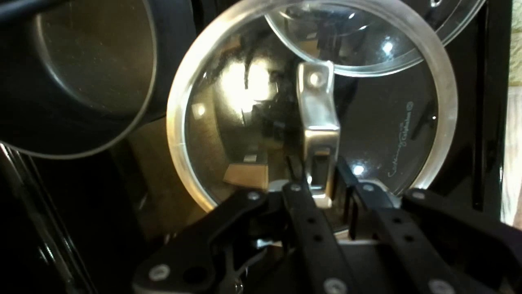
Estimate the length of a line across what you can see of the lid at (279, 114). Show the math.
Real size ~ 17.1 cm
Edge pixels: (167, 114), (456, 114)
Apparent size = 456 - 167 = 289 px
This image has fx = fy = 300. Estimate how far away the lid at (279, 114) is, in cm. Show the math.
Distance = focal length * real size / apparent size = 300 * 17.1 / 289 = 17.8 cm
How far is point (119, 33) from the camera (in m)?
0.30
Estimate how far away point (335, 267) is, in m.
0.07
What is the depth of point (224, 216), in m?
0.11
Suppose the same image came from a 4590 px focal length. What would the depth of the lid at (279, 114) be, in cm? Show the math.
Distance = focal length * real size / apparent size = 4590 * 17.1 / 289 = 271.6 cm
